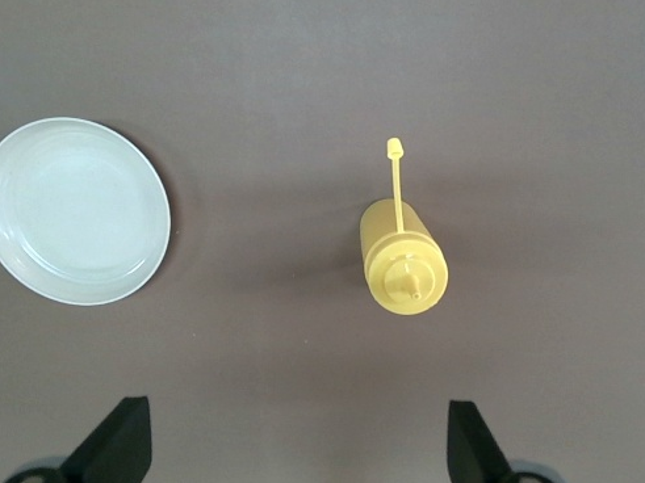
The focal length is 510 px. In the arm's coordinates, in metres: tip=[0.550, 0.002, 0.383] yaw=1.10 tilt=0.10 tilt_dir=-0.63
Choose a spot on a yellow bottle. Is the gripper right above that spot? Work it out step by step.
Yellow bottle: at (405, 265)
Where the gripper would land: (328, 207)
Offset right in the image ~ 0.060 m
Offset up in the image ~ -0.015 m
Image right, in the arm's axes = (cos(yaw), sin(yaw)) = (cos(1.10), sin(1.10)) = (0.454, 0.891)
Image up, in the arm's axes = (-sin(yaw), cos(yaw)) = (-0.891, 0.454)
Move = offset right * image right + offset up * image up = 0.060 * (0.454, 0.891) + (-0.015) * (-0.891, 0.454) = (0.041, 0.047) m
Goal = tip + move = (0.550, 0.002) + (0.041, 0.047) = (0.591, 0.049) m
Length of the move = sqrt(0.041**2 + 0.047**2) = 0.062 m
Lined up (within 0.02 m)? 0.062 >= 0.02, so no
